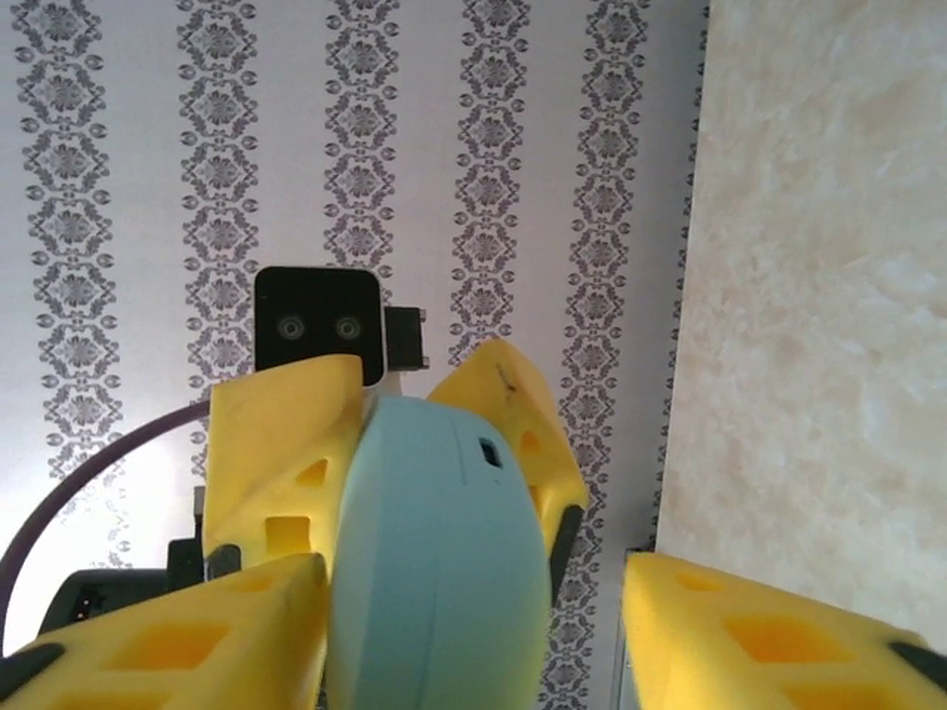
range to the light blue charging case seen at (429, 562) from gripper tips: 0.016 metres
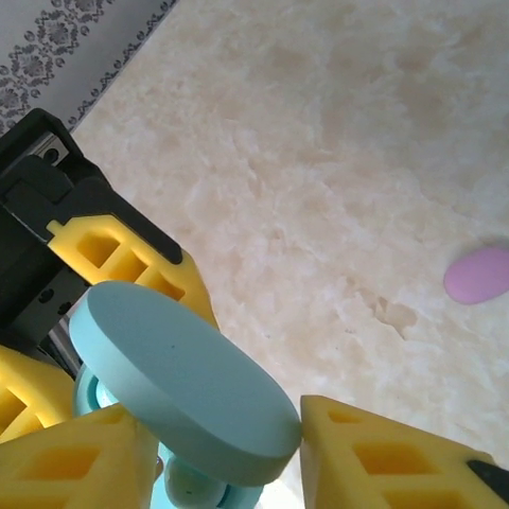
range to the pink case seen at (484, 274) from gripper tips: 0.343 metres
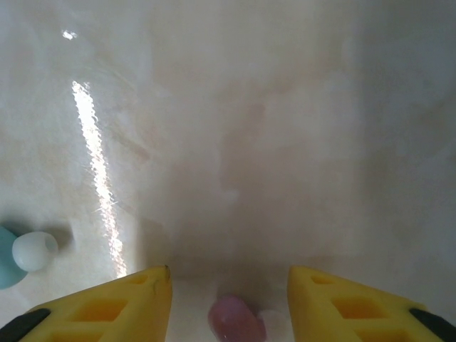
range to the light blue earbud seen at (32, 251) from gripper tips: 0.063 metres
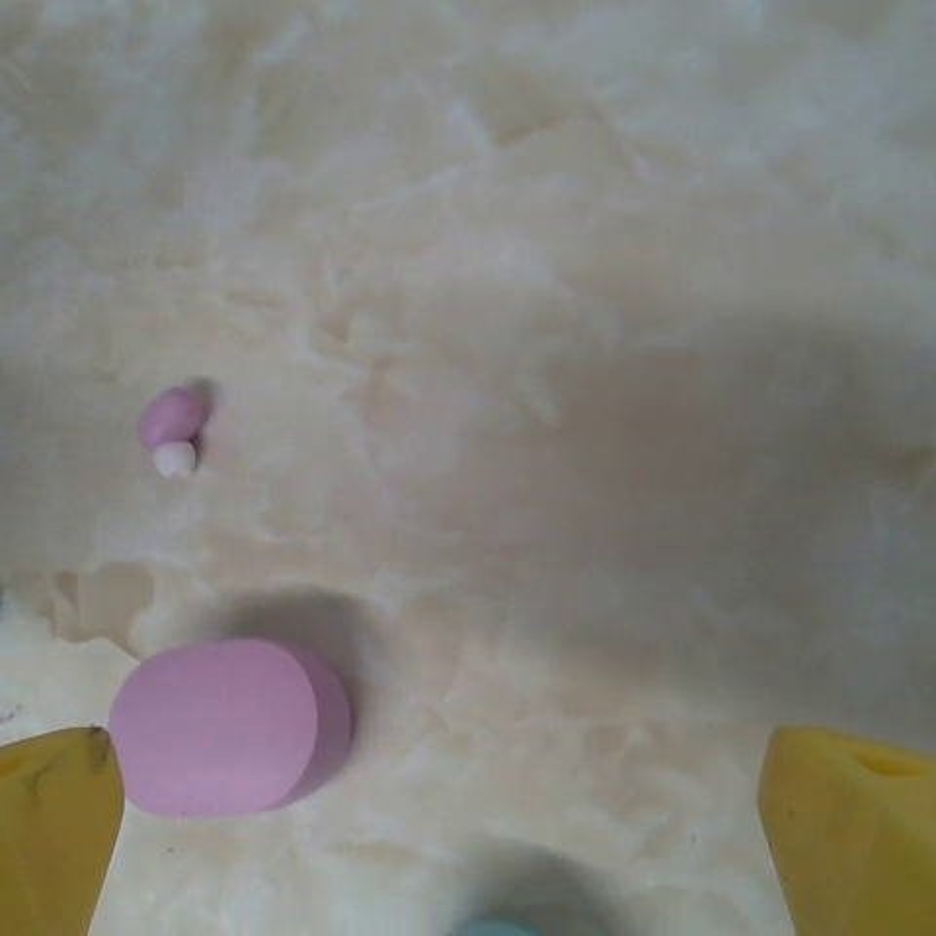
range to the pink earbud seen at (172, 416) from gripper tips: 0.166 metres
